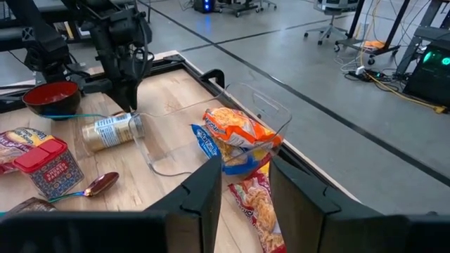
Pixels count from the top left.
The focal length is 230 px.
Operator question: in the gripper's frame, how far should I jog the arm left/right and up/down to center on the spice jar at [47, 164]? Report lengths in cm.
Left: 29.2 centimetres, down: 12.4 centimetres
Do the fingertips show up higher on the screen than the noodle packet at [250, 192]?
Yes
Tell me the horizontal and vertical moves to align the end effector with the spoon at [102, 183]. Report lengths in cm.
Left: 22.2 centimetres, down: 17.2 centimetres
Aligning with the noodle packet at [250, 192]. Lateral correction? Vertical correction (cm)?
Right: 2.8 centimetres, down: 15.8 centimetres
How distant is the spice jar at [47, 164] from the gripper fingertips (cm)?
Around 38.5 centimetres
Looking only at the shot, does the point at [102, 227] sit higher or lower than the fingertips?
Lower
